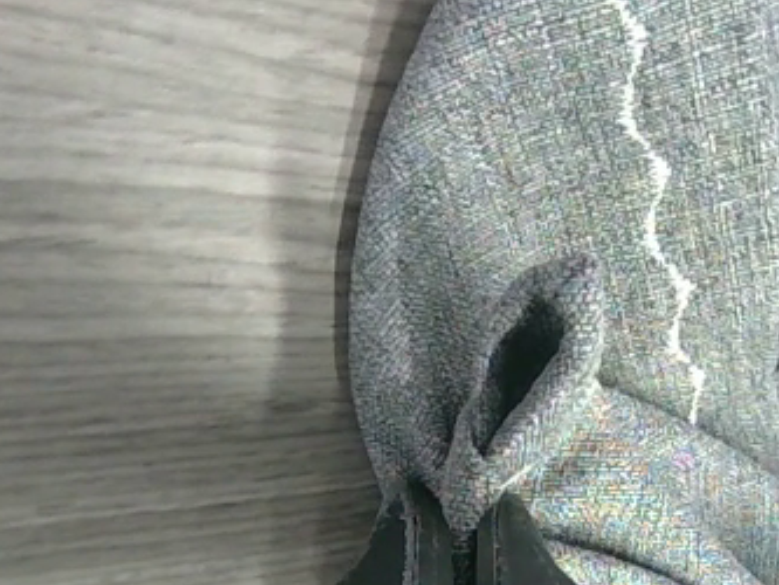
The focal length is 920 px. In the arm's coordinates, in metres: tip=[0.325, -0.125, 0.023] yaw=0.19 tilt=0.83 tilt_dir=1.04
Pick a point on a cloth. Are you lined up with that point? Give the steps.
Cloth: at (773, 132)
Where the gripper would land if lowered vertically: (422, 487)
Gap right in the image: about 0.072 m
Gap up in the image: about 0.058 m
Image right, in the arm's axes = (cos(yaw), sin(yaw)) = (cos(0.19), sin(0.19)) = (0.982, 0.189)
Image up, in the arm's axes = (-sin(yaw), cos(yaw)) = (-0.189, 0.982)
Move = gap right * image right + gap up * image up = 0.072 * (0.982, 0.189) + 0.058 * (-0.189, 0.982) = (0.060, 0.071) m
Goal = tip + move = (0.325, -0.125) + (0.060, 0.071) = (0.385, -0.054) m
Length of the move = sqrt(0.060^2 + 0.071^2) = 0.093 m
Lined up (within 0.02 m)? 0.093 >= 0.02, so no
